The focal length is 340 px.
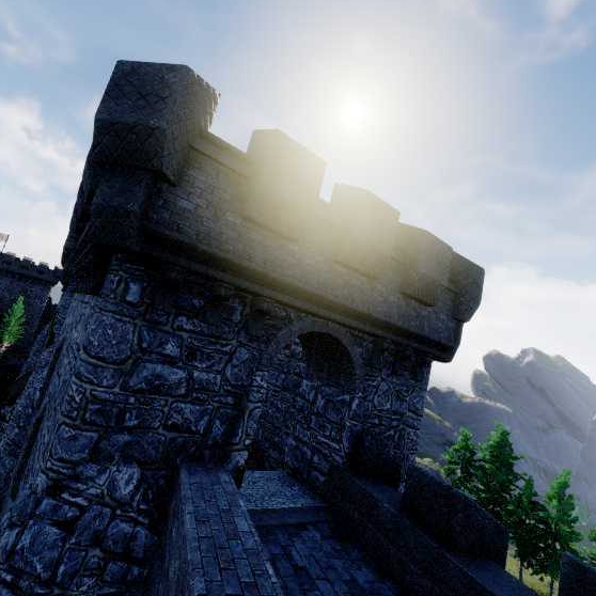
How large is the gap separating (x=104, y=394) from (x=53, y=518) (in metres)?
1.86

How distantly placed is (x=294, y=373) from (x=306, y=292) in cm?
706

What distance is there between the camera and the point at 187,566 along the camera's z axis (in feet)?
12.7

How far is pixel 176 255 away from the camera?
6012 millimetres

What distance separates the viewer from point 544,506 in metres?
32.5

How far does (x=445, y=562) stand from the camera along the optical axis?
566 centimetres

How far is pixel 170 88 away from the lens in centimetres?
530

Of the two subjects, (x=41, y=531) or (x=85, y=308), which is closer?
(x=41, y=531)

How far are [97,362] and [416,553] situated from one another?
6.39 m

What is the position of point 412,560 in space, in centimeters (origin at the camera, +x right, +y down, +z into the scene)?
(198, 454, 620)

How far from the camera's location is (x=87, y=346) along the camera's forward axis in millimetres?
5797

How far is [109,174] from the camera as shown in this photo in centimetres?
552

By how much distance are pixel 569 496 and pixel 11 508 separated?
40.3m

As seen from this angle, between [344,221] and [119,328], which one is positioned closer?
[119,328]

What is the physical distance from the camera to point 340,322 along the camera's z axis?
8366mm

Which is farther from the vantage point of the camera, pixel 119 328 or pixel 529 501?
pixel 529 501

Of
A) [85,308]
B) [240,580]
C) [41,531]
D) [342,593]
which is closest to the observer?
[240,580]

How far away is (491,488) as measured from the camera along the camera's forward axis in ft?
122

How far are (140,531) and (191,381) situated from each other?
2.55 metres

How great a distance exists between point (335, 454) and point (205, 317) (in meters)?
5.24

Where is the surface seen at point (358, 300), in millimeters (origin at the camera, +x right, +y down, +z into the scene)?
(1492, 52, 8593)

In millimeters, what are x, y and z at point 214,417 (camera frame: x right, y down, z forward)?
(-1696, 2392, 6899)

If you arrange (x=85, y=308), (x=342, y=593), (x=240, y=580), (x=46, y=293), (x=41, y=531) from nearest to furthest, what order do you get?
1. (x=240, y=580)
2. (x=41, y=531)
3. (x=342, y=593)
4. (x=85, y=308)
5. (x=46, y=293)
